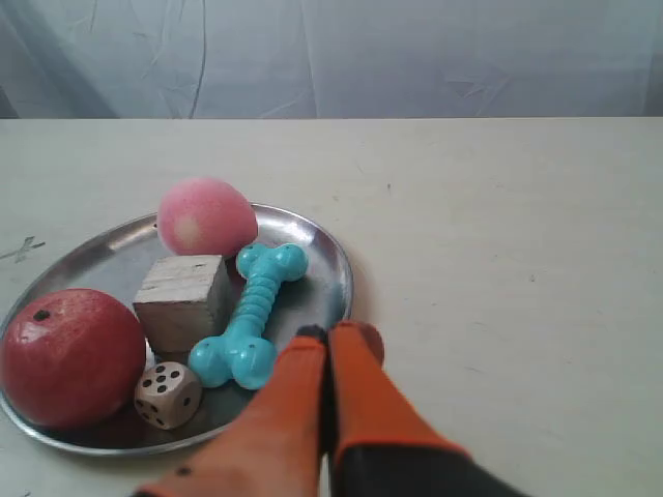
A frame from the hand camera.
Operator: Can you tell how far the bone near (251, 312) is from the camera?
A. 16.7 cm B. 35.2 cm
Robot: B
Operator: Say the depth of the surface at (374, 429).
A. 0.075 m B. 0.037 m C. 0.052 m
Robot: A
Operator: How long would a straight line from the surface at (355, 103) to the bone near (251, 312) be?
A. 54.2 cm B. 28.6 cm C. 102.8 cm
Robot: A
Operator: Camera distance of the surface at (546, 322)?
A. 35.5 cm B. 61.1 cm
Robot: A
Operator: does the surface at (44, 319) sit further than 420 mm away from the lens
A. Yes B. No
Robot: B
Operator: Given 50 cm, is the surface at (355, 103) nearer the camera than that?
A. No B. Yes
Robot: A
